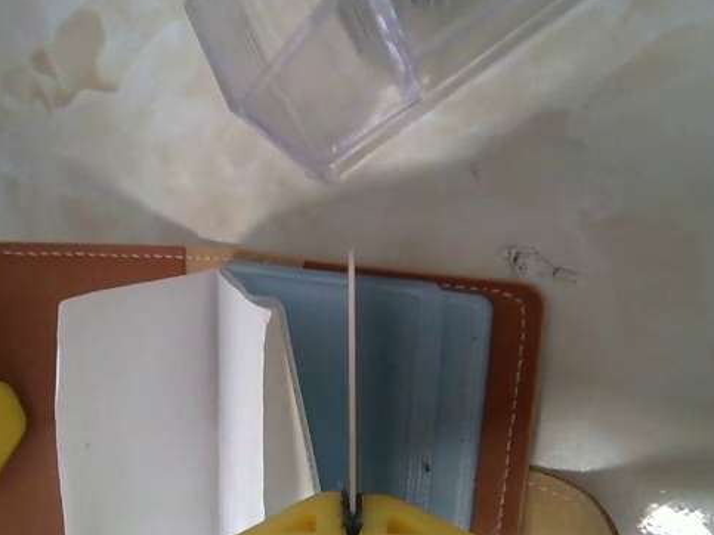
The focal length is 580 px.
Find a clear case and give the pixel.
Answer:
[321,65]

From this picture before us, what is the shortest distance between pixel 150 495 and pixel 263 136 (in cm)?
9.5

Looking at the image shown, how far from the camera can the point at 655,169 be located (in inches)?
4.26

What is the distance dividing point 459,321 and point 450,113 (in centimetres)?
4.5

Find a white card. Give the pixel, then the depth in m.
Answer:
(145, 436), 0.137 m

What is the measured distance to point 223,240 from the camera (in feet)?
0.54

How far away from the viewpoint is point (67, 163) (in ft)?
0.65

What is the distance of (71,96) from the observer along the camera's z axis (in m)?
0.19

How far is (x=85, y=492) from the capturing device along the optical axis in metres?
0.14

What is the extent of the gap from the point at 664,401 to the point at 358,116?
0.09 meters

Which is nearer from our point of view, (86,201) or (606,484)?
(606,484)

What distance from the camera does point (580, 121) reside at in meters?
0.11

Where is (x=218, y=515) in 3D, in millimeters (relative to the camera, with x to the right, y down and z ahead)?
(-35, 62, 140)

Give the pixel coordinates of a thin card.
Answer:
(352, 376)

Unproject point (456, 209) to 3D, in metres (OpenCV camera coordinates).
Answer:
(0.022, -0.013, 0.129)

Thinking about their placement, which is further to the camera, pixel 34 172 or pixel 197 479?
pixel 34 172

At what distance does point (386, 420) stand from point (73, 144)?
143mm

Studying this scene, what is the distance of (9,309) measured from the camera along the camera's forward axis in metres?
0.16

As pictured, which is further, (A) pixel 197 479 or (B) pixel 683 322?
(A) pixel 197 479

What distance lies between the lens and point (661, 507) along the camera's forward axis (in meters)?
0.11
